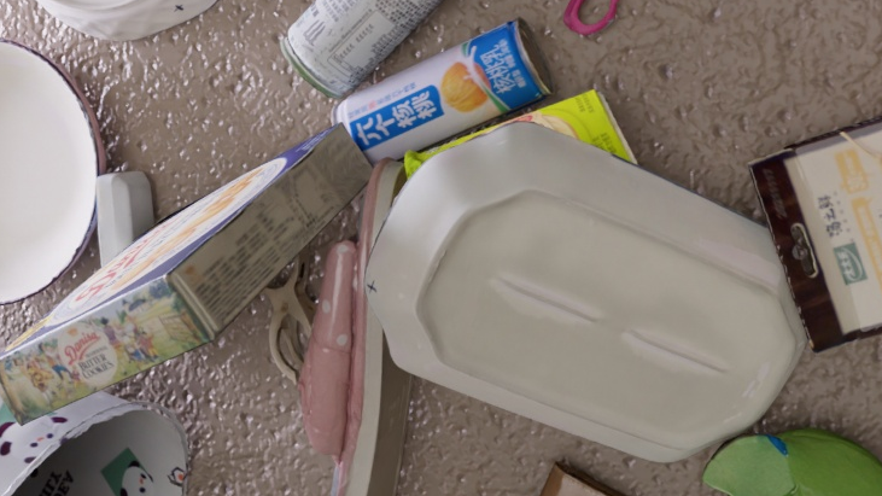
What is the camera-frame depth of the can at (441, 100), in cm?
69.3
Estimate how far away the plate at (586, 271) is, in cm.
60.9
